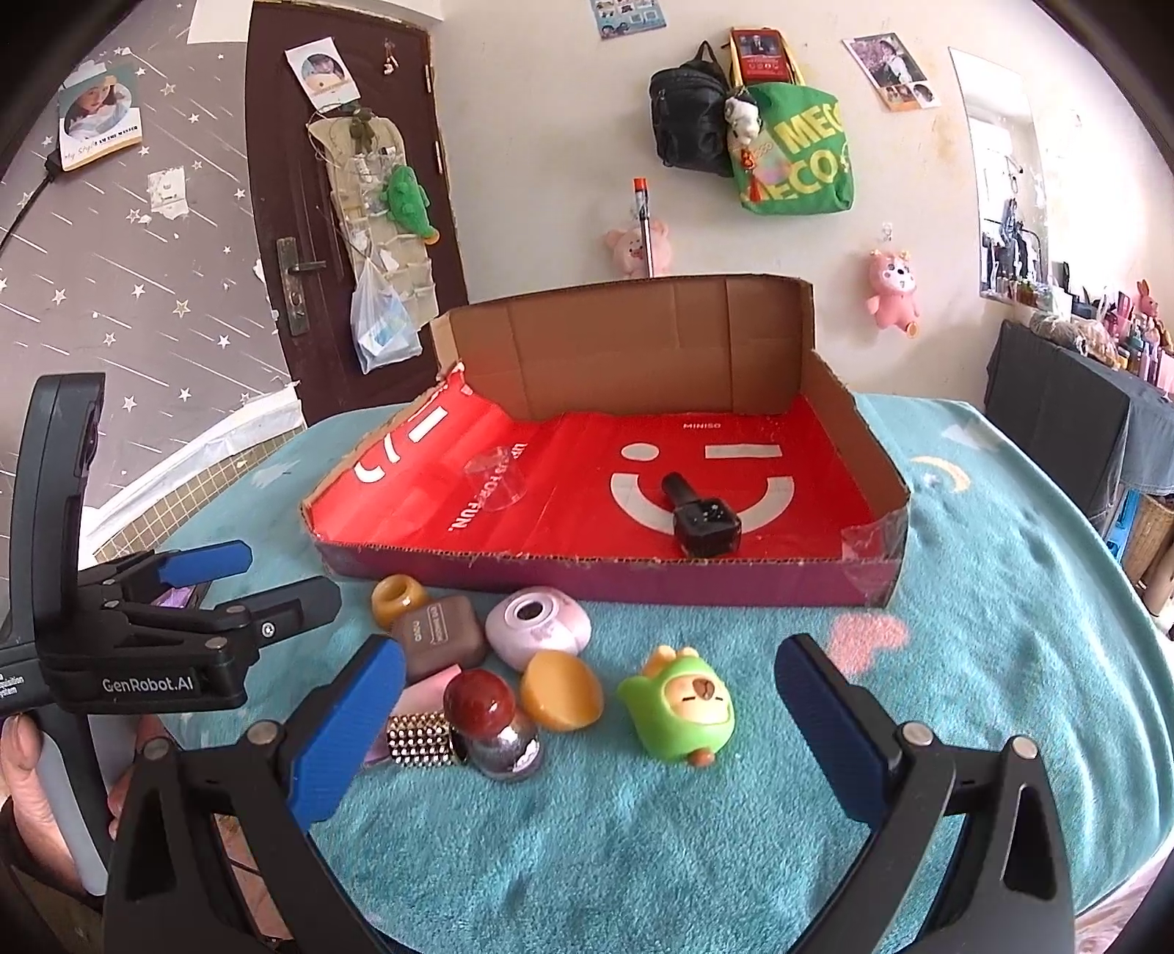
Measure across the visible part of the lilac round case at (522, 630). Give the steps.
Real size ≈ 4.9 cm
Edge pixels: (489, 641), (585, 611)
Size in the image = √((585 − 489)² + (641 − 611)²) = 101 px
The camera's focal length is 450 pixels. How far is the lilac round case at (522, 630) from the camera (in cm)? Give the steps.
Distance from the camera = focal length × real size / size in the image = 450 × 4.9 / 101 = 21.8 cm
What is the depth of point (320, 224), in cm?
83.9
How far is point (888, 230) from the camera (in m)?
0.89
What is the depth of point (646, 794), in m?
0.15
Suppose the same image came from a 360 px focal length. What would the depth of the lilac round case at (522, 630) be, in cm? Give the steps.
Distance from the camera = focal length × real size / size in the image = 360 × 4.9 / 101 = 17.5 cm
